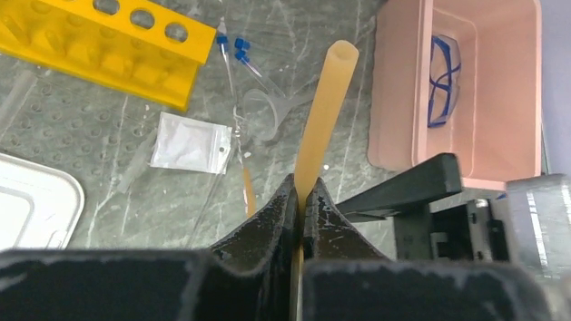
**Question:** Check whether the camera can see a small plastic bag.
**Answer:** Yes.

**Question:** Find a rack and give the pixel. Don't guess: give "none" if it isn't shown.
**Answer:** (75, 31)

